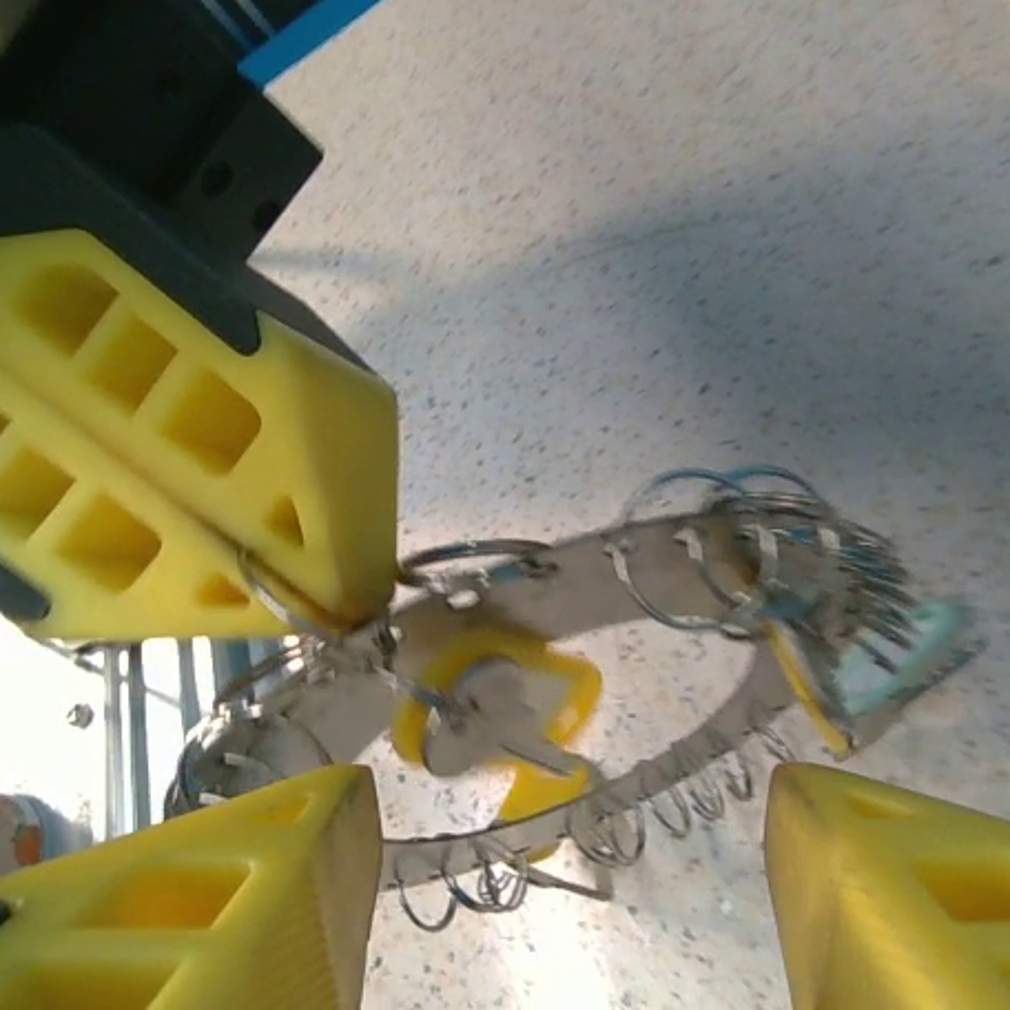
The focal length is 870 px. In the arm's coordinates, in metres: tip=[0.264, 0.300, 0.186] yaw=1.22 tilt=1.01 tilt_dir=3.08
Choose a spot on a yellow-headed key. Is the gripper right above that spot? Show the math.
Yellow-headed key: at (490, 712)
Going straight down, the gripper lands at: (832, 888)
Offset right in the picture ≈ -0.021 m
Offset up in the picture ≈ 0.017 m
Picture right, in the arm's axes = (cos(yaw), sin(yaw)) = (cos(1.22), sin(1.22)) = (0.344, 0.939)
Picture up, in the arm's axes = (-sin(yaw), cos(yaw)) = (-0.939, 0.344)
Move = offset right × picture right + offset up × picture up = -0.021 × (0.344, 0.939) + 0.017 × (-0.939, 0.344) = (-0.023, -0.014) m
New position = tip + move = (0.264, 0.300) + (-0.023, -0.014) = (0.241, 0.286) m
Distance to move = √((-0.023)² + (-0.014)²) = 0.027 m
Lined up (within 0.02 m)? 0.027 ≥ 0.02, so no
